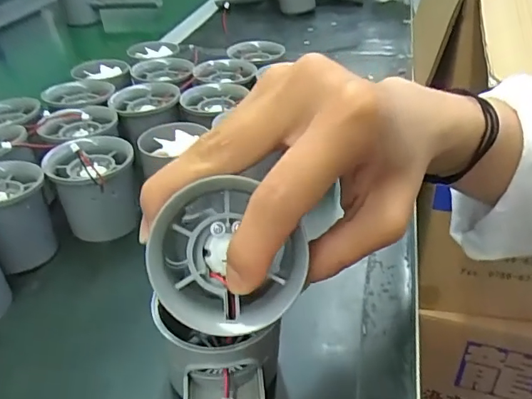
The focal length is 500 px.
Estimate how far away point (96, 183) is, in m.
0.309
